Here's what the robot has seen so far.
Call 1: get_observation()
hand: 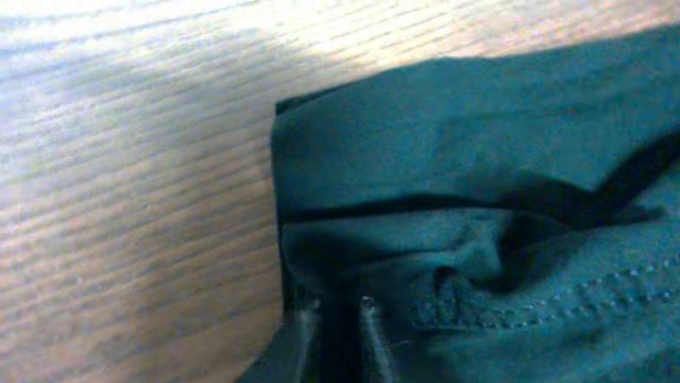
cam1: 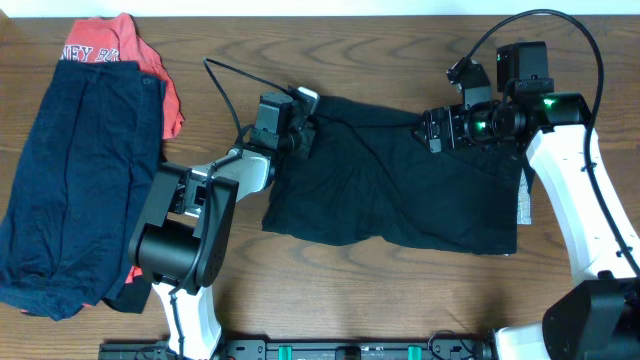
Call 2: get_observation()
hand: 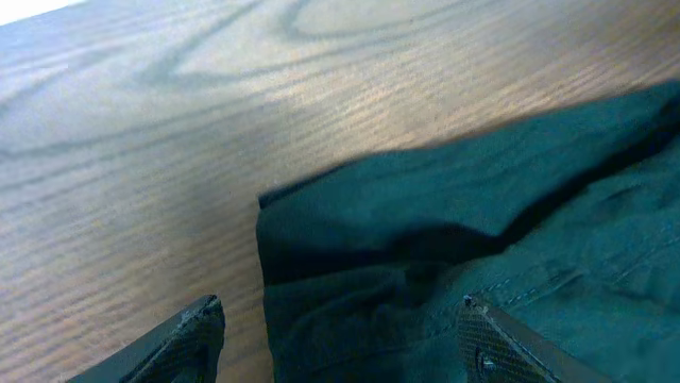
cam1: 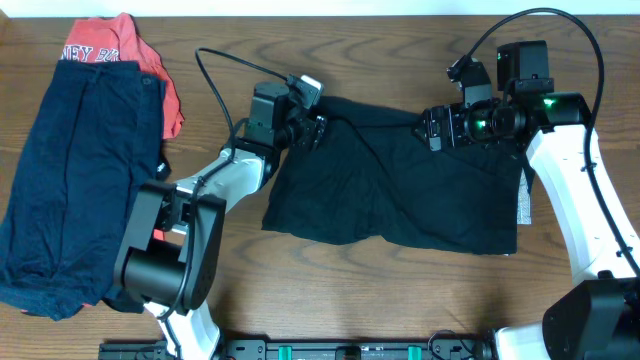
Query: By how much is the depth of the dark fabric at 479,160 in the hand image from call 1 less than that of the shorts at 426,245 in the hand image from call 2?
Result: 3.8cm
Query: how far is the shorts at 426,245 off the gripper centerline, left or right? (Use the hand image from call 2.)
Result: Right by 4.2cm
